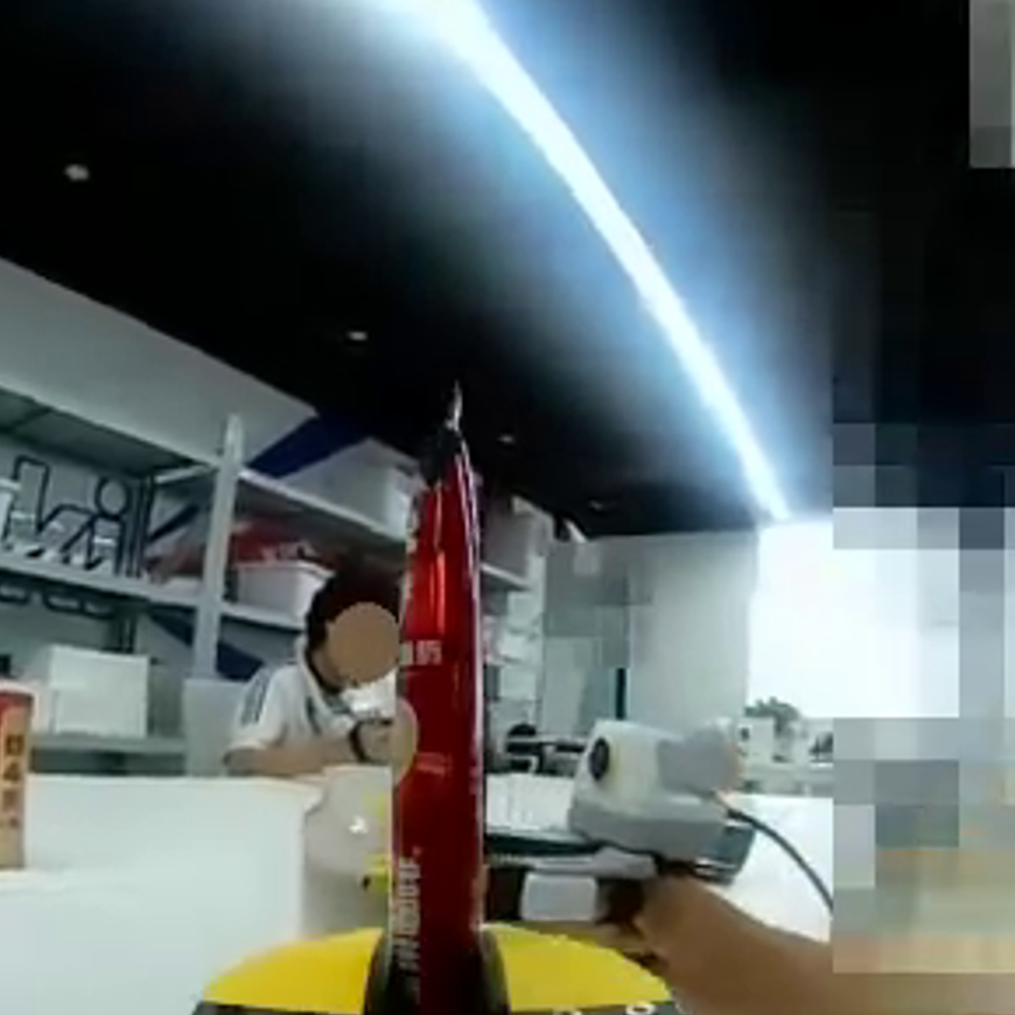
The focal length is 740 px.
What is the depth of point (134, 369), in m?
3.079
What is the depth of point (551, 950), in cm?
9.6
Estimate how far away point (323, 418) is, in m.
4.252
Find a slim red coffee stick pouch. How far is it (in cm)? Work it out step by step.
Location: (439, 638)
Opposite edges: (392, 823), (480, 825)
Size in pixels = √((480 - 392)² + (825 - 823)²) = 88 px
Actual size ≈ 1.2 cm
Depth = focal length · actual size / size in pixels = 740 · 1.2 / 88 = 10.1 cm
